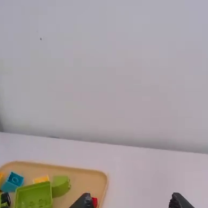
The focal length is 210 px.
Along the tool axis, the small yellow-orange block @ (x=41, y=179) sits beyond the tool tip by 11 inches.
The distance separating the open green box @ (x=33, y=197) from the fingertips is 15 inches.
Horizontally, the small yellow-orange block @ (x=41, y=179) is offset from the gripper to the left.
